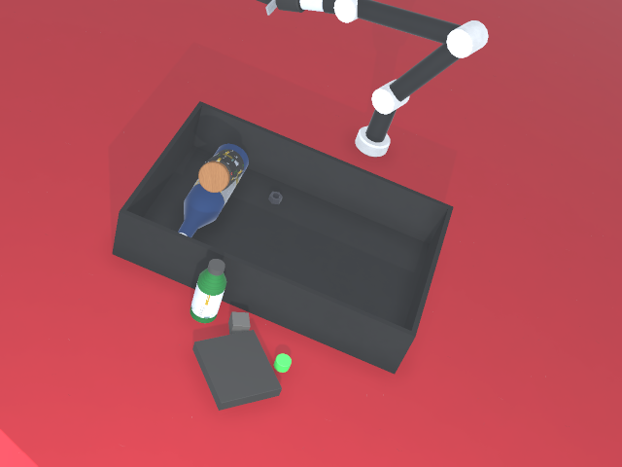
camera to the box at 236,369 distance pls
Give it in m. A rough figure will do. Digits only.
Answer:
1.7
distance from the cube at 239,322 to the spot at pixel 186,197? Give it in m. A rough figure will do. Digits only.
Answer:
0.3
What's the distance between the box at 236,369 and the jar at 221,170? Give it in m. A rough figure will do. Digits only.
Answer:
0.4
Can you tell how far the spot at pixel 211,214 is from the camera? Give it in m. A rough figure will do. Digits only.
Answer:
1.9
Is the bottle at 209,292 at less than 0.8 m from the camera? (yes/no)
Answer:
No.
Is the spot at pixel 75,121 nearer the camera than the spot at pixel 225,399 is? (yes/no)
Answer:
No.
